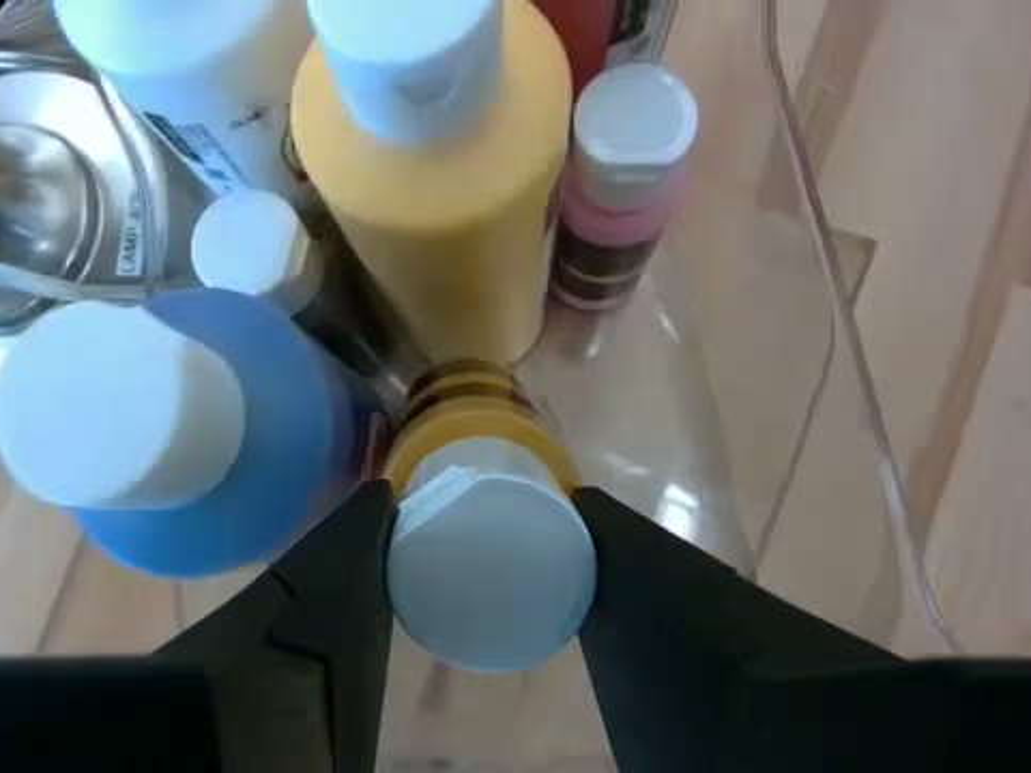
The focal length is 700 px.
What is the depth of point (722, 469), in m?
0.236
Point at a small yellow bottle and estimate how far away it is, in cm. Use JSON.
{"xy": [432, 104], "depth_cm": 10.3}
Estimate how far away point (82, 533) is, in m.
0.266
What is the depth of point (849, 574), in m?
0.225
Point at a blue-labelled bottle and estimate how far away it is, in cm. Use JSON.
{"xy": [187, 426], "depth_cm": 9.0}
